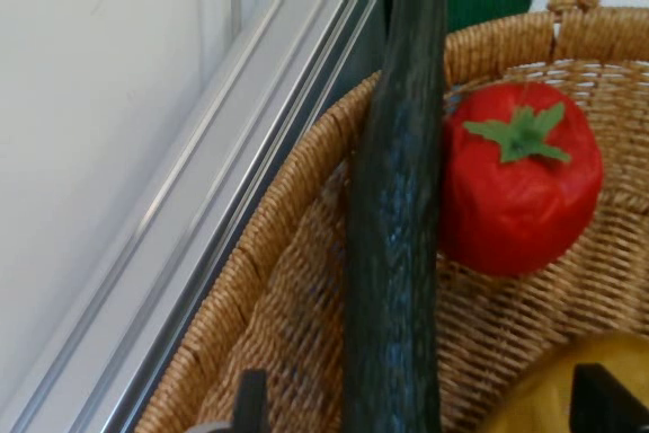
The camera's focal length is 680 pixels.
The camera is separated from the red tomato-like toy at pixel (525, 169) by 0.257 metres.
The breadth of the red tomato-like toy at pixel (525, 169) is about 0.058 metres.
